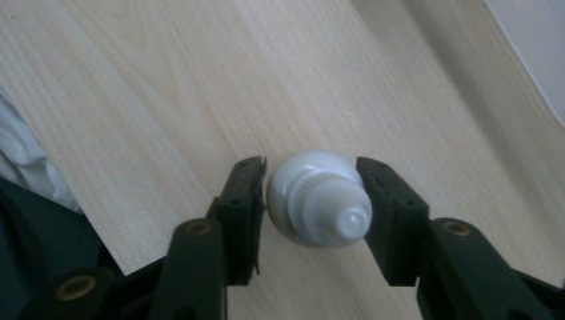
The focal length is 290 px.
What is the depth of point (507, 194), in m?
0.145
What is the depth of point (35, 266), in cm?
19.6
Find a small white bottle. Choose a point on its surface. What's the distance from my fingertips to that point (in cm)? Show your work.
Where the fingertips would meet: pixel (304, 176), depth ≈ 11.2 cm
Small white bottle: pixel (319, 203), depth ≈ 7.4 cm
Forward = object depth - fingertip depth = 7.4 - 11.2 = -3.8 cm
Right of the fingertips ≈ 0.1 cm
Down from the fingertips ≈ 0.4 cm
Straight-line distance = √(forward² + right² + down²) = √((-3.8)² + 0.1² + 0.4²) = 3.8 cm
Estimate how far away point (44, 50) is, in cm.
12.8
